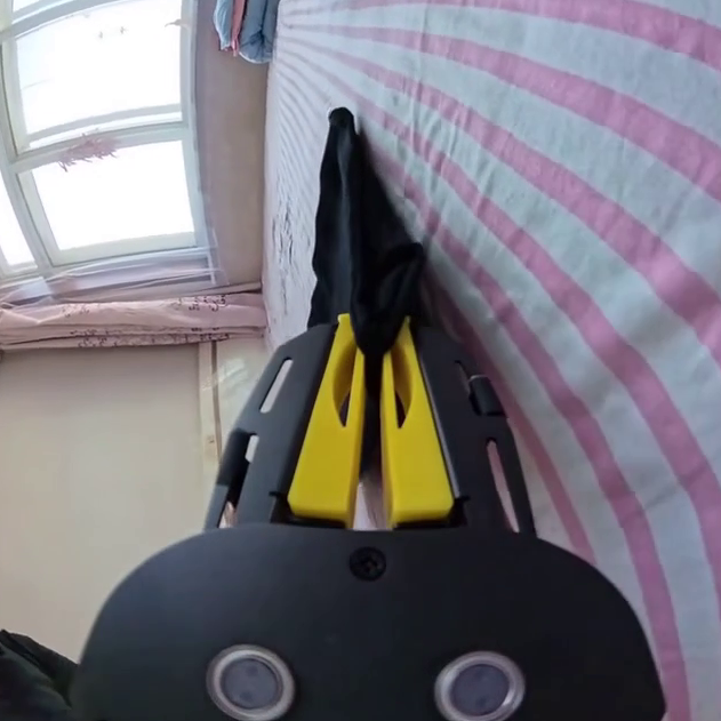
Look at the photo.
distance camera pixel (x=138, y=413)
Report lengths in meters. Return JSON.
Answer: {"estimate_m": 2.49}
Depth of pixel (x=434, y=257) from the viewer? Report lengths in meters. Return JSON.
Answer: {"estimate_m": 0.27}
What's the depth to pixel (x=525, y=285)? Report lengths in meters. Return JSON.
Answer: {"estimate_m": 0.18}
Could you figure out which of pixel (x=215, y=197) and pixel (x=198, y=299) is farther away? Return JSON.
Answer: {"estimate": "pixel (x=198, y=299)"}
